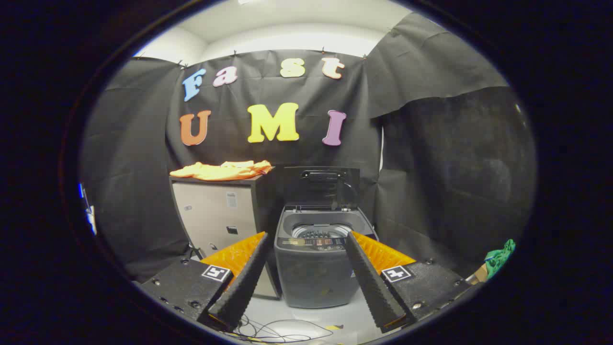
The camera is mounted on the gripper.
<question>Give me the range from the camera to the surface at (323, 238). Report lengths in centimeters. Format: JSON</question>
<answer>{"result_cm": 51.7}</answer>
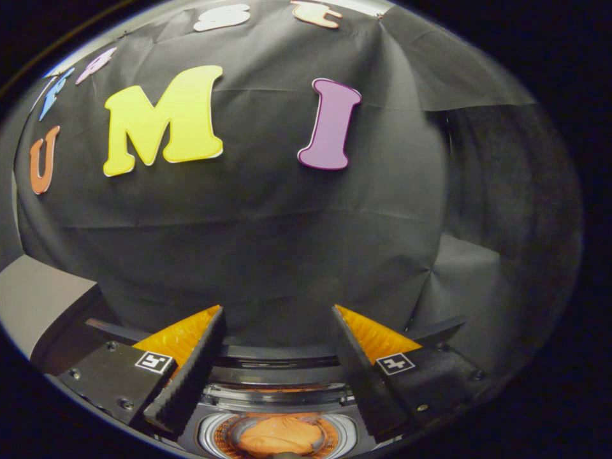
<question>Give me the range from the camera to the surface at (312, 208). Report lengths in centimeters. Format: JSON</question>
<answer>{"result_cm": 56.0}</answer>
